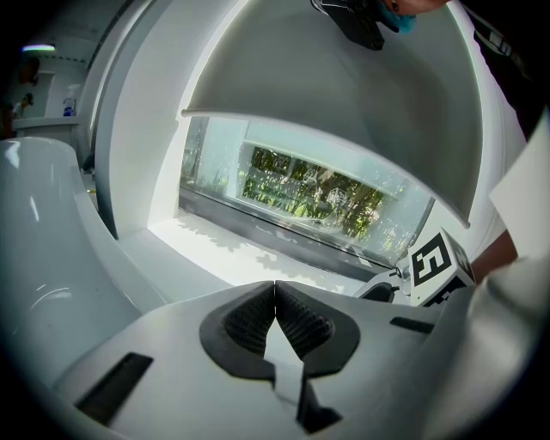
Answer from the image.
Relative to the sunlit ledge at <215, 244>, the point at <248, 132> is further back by 0.209 m.
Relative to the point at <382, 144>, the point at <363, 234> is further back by 0.374 m.
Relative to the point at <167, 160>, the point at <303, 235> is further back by 0.163 m.
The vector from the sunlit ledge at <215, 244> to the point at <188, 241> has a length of 0.071 m.
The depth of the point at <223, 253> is 0.311 m.
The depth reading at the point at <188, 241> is 0.300 m.
